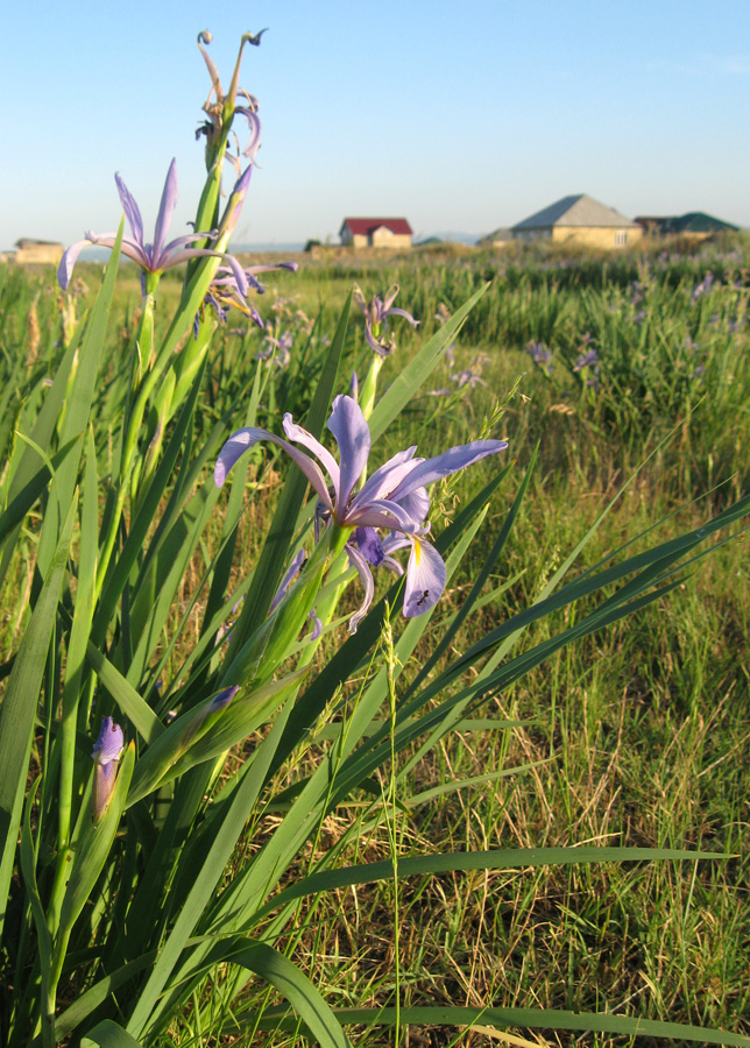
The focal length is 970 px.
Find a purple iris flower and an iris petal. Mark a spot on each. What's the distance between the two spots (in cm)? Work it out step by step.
Purple iris flower: pixel (370, 496), depth ≈ 33.2 cm
Iris petal: pixel (349, 444), depth ≈ 33.2 cm
Difference in the image plane ≈ 1.9 cm
Depth difference = 33.2 − 33.2 = 0.0 cm
Total distance = √(difference in the image plane² + depth difference²) = √(1.9² + 0.0²) = 1.9 cm
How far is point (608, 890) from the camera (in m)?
0.343
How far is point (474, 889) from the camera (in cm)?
34.2
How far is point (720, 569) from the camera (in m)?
0.363
